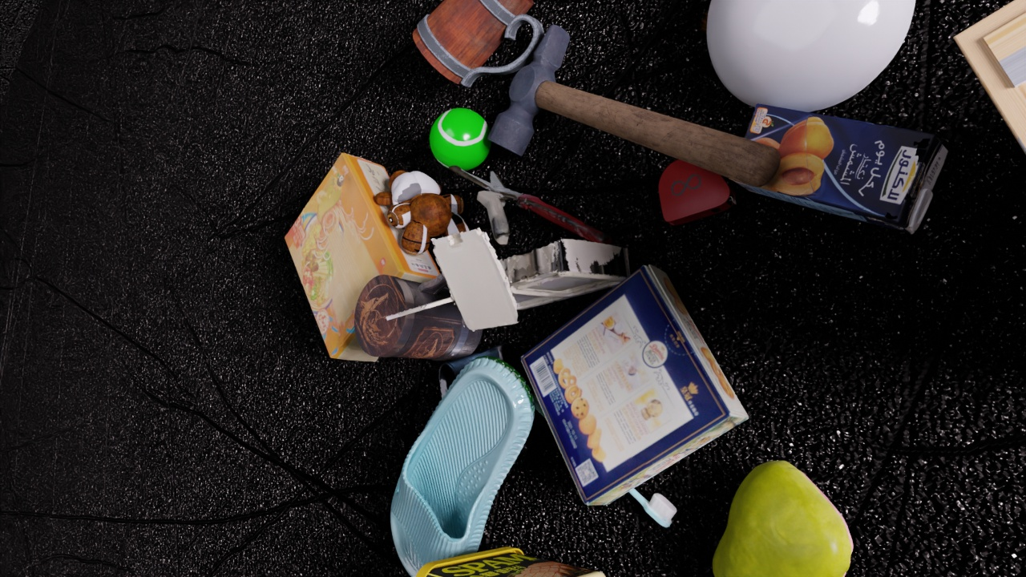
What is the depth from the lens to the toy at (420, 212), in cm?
80.0
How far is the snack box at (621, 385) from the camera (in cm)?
60.3
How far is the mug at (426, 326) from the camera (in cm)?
74.2
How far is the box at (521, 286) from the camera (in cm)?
62.4
